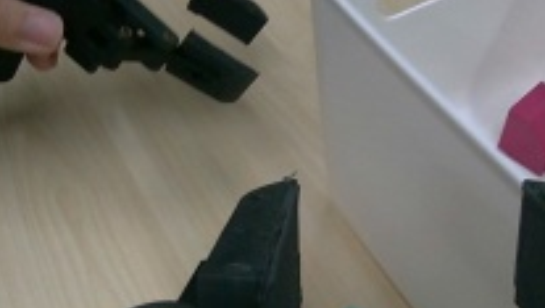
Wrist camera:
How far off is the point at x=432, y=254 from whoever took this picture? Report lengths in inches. Roughly 7.7in from the viewpoint.
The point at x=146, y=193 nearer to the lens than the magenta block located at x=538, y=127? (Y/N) N
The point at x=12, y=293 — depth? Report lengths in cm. Somewhere near 28.9cm.
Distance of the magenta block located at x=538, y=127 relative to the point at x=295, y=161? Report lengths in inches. I'd say 5.1in.
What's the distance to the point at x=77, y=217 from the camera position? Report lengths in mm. The camera is 313mm from the point at x=77, y=217.
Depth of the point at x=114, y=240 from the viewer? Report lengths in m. Close to 0.302m.
